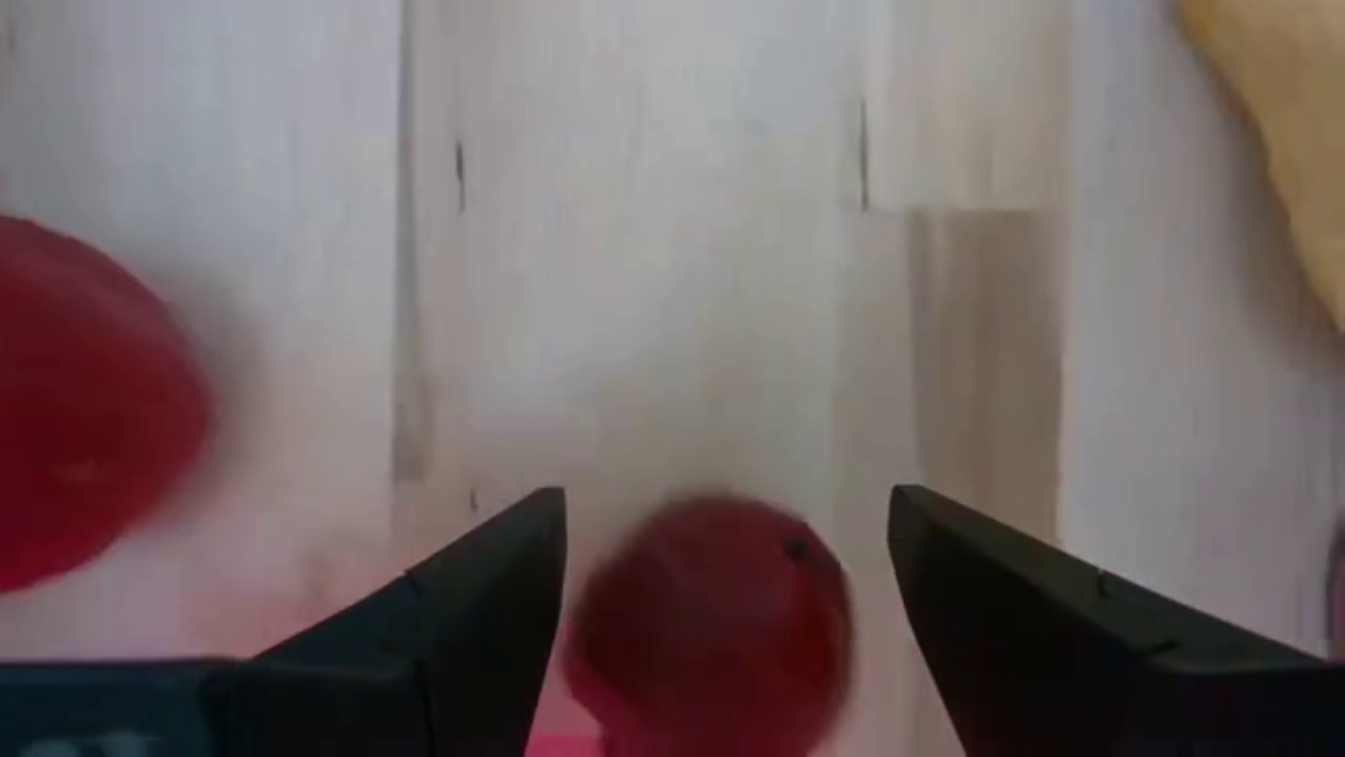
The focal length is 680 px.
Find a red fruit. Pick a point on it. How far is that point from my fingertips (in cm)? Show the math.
Where the fingertips would meet: at (739, 503), depth ≈ 11.0 cm
Red fruit: at (707, 644), depth ≈ 11.5 cm
Forward = object depth − fingertip depth = 11.5 − 11.0 = 0.5 cm
Right of the fingertips ≈ -0.5 cm
Down from the fingertips ≈ 2.5 cm
Straight-line distance = √(forward² + right² + down²) = √(0.5² + (-0.5)² + 2.5²) = 2.6 cm
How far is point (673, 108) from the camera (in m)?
0.133
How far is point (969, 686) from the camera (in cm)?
8.3
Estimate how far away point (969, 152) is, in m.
0.130
